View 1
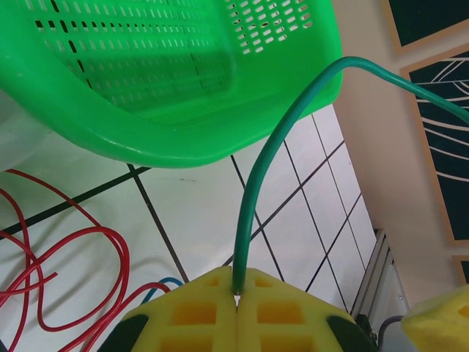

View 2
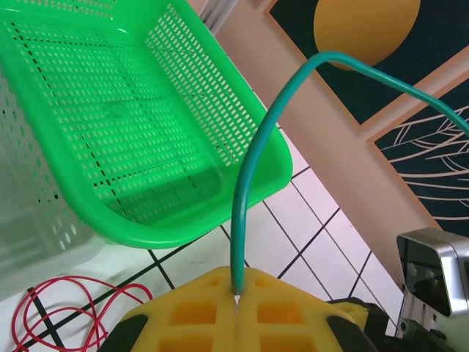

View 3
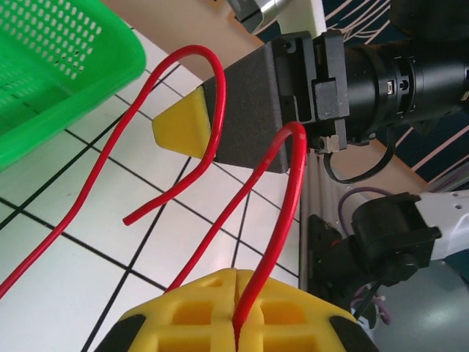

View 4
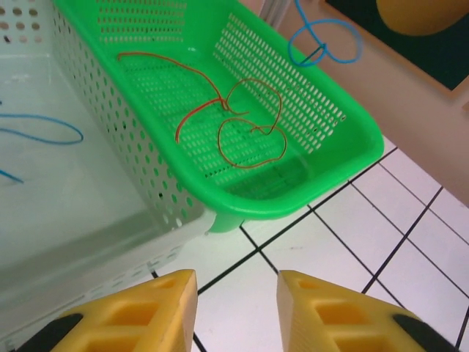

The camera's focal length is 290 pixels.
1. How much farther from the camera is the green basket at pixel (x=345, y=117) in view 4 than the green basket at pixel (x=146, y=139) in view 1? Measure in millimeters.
263 mm
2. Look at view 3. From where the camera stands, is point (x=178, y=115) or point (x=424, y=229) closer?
point (x=178, y=115)
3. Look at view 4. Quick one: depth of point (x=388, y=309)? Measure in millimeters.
66 mm
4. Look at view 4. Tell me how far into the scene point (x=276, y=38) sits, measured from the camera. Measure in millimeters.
401 mm
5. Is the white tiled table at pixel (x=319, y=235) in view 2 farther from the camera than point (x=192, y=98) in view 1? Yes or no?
yes
